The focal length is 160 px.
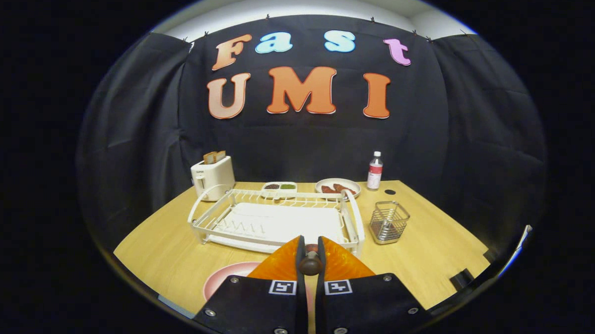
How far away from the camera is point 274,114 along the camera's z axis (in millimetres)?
779

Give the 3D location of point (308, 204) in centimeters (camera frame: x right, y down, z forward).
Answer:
(3.8, 14.8, 54.4)

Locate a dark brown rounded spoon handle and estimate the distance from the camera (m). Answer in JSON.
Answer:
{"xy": [310, 264], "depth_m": 0.085}

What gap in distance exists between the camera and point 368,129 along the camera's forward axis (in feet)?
2.512

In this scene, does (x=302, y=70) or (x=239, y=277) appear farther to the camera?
(x=302, y=70)

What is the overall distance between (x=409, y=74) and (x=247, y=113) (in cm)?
97.4

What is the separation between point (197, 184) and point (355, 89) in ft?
2.855

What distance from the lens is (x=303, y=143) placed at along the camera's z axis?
81.2 cm

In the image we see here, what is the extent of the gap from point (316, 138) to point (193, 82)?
34.96 inches

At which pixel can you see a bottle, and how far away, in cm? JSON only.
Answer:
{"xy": [374, 171], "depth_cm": 63.7}

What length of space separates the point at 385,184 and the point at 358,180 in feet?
0.503

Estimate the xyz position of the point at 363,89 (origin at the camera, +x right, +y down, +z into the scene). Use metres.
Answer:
(0.335, -0.463, 0.703)

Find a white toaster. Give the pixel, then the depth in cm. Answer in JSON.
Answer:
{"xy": [212, 177], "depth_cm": 53.2}

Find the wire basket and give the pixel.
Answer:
(389, 221)

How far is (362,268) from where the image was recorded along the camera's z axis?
0.080m

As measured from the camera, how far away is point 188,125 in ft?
2.650

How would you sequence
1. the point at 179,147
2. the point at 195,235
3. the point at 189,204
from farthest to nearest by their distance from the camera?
the point at 179,147
the point at 189,204
the point at 195,235

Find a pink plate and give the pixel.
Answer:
[214, 283]

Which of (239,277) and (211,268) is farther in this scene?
(211,268)

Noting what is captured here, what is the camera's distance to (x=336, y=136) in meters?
0.790

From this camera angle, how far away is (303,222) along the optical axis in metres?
0.433

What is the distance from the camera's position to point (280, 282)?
0.214ft

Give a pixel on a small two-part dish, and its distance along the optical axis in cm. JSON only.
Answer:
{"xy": [280, 187], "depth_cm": 70.0}
